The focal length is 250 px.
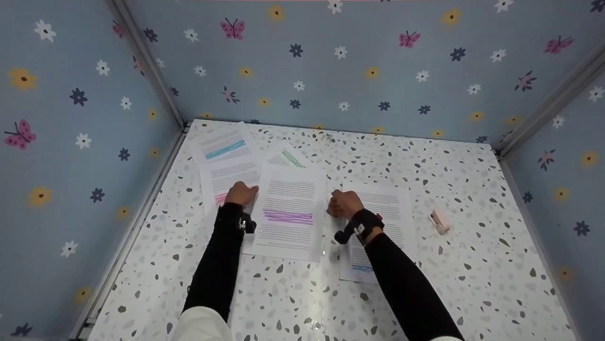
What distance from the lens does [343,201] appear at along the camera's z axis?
0.624m

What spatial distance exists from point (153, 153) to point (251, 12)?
21.30 inches

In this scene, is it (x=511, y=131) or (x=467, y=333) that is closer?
(x=467, y=333)

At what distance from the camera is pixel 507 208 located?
2.514 ft

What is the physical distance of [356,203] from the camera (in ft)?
2.004

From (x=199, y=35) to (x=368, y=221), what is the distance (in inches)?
26.22

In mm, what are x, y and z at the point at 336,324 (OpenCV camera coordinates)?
(61, 346, 571)

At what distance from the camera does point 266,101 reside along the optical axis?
2.780 ft

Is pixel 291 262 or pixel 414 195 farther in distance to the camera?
pixel 414 195

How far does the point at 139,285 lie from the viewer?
0.603 metres

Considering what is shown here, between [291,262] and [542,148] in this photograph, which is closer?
[291,262]

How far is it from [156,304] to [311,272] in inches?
14.55

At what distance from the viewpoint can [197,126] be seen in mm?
909

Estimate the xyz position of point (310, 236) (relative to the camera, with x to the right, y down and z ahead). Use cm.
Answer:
(0.4, 17.3, 68.8)

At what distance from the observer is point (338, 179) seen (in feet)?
2.621

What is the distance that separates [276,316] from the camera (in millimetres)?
578

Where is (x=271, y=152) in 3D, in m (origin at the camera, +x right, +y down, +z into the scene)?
(-0.130, -0.072, 0.852)

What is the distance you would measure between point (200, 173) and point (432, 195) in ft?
2.417

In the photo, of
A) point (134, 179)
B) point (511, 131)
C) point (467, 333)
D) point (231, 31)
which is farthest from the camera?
point (511, 131)

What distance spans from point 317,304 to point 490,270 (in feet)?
1.531

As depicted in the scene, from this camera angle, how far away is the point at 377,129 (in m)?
0.906

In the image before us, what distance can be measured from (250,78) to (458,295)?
32.94 inches

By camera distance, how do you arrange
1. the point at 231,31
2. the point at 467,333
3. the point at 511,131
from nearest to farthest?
the point at 467,333 → the point at 231,31 → the point at 511,131
